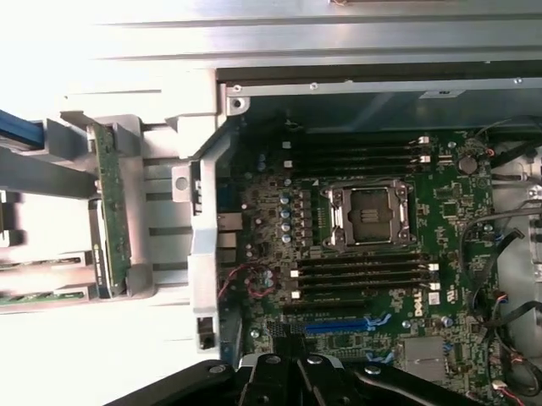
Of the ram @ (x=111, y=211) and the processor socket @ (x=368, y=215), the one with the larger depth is the processor socket.
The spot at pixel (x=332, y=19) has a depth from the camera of 15.4 inches.
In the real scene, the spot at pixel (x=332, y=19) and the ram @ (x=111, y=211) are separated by 12.9 inches, point to point.
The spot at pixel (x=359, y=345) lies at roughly 14.2 inches from the camera.
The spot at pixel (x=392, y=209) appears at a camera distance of 14.2 inches.
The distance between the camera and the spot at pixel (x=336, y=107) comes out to 11.2 inches.
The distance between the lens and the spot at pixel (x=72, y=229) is 14.3 inches.
